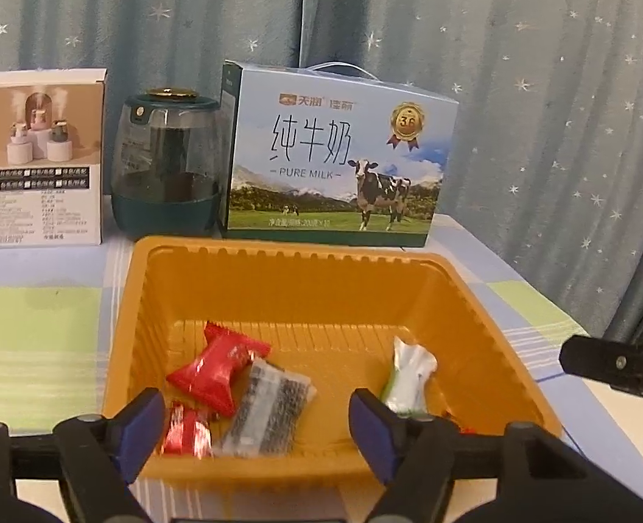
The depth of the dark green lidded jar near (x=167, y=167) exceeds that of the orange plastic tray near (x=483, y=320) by 10.9 cm.
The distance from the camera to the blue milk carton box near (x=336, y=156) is 51.2 cm.
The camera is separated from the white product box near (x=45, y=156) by 39.5 cm.
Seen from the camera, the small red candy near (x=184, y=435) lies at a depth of 25.0 cm.
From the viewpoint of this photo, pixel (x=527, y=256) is 108.9 cm away.
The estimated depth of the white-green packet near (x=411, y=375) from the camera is 32.7 cm.
